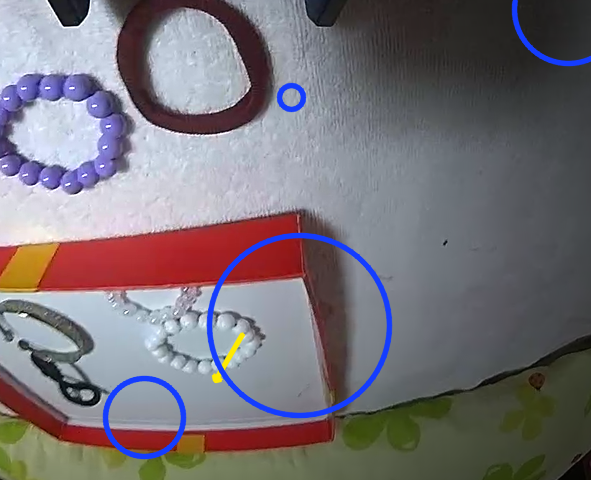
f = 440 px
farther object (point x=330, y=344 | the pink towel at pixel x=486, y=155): point x=330, y=344
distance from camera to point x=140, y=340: 25.1 centimetres
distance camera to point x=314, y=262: 21.6 centimetres
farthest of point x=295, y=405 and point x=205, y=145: point x=295, y=405
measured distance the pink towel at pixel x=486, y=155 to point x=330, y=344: 15.8 centimetres
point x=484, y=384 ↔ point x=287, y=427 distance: 19.6 centimetres
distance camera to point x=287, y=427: 37.3 centimetres
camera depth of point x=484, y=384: 40.2 centimetres
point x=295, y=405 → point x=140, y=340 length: 15.2 centimetres
